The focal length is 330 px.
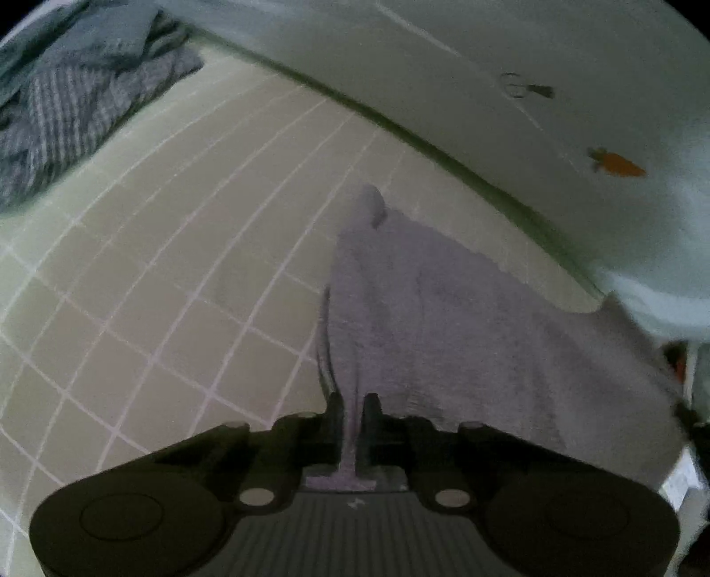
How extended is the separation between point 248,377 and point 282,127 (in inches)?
9.89

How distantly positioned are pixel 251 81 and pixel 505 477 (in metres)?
0.43

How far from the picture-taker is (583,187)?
0.30m

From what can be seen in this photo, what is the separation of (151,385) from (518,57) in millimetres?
396

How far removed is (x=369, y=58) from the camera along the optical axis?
275 millimetres

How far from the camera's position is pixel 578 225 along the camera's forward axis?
36.8 centimetres

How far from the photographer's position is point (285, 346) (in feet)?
0.68

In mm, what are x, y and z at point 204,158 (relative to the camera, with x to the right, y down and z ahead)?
(-129, -135, 233)

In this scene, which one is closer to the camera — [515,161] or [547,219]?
[515,161]

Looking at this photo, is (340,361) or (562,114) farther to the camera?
(562,114)

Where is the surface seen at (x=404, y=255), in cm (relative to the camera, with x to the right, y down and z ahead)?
(4.0, -5.3, 27.4)

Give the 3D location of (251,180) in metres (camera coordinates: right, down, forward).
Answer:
(-0.088, -0.115, 0.247)

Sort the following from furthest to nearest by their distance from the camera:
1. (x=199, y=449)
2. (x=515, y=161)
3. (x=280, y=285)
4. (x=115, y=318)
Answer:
(x=515, y=161) > (x=280, y=285) > (x=115, y=318) > (x=199, y=449)

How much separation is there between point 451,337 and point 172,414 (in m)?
0.20

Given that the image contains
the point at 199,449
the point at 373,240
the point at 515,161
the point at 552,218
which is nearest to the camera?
the point at 199,449

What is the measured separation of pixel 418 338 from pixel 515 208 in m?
0.28

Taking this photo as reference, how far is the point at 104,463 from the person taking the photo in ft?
0.42

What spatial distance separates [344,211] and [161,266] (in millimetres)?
160

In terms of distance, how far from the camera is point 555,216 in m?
0.37

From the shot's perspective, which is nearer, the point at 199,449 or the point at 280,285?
the point at 199,449

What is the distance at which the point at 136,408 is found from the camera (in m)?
0.15

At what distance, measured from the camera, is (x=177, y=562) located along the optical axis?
3.5cm

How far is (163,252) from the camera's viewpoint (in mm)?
191
